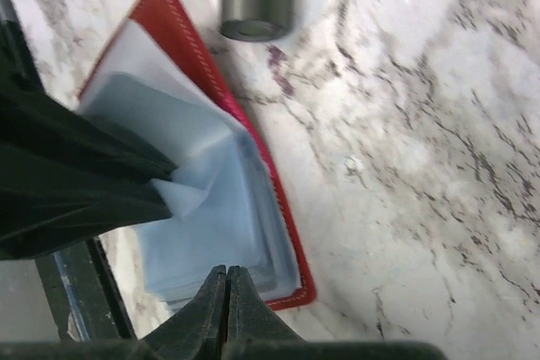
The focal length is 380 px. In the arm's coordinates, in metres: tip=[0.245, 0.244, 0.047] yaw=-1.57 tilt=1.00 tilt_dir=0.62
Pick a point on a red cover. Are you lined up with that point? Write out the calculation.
Red cover: pixel (159, 12)
Going straight down, the gripper lands at: (261, 267)
Error right in the picture ≈ -0.068 m
Error up in the picture ≈ 0.125 m
Picture right, in the arm's axes = (cos(yaw), sin(yaw)) = (cos(-1.57), sin(-1.57)) = (0.001, -1.000)
Picture up, in the arm's axes = (-sin(yaw), cos(yaw)) = (1.000, 0.001)
Move = error right · picture right + error up · picture up = -0.068 · (0.001, -1.000) + 0.125 · (1.000, 0.001) = (0.125, 0.068) m
Goal = tip + move = (0.245, 0.244) + (0.125, 0.068) = (0.370, 0.312) m
Distance to move = √(0.125² + 0.068²) = 0.142 m
Lined up (within 0.02 m)? 0.142 ≥ 0.02, so no
